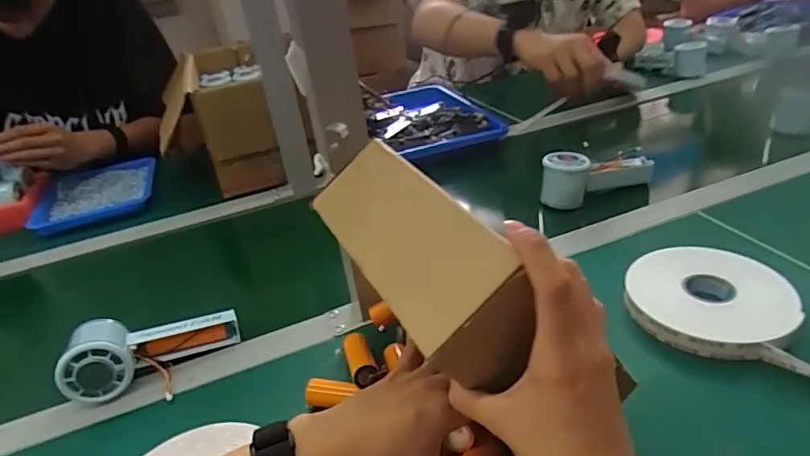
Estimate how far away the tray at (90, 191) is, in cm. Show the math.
Edge pixels: (31, 212), (154, 177)
Actual span ≈ 20.9 cm
Apparent span = √((154 − 31)² + (212 − 177)²) = 128 px
Focal length ≈ 520 px
Distance from the camera = focal length × actual span / apparent span = 520 × 20.9 / 128 = 84.9 cm
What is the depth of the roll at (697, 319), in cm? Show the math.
Edge pixels: (624, 275), (801, 325)
Actual span ≈ 16.7 cm
Apparent span = √((801 − 624)² + (325 − 275)²) = 184 px
Distance from the camera = focal length × actual span / apparent span = 520 × 16.7 / 184 = 47.2 cm
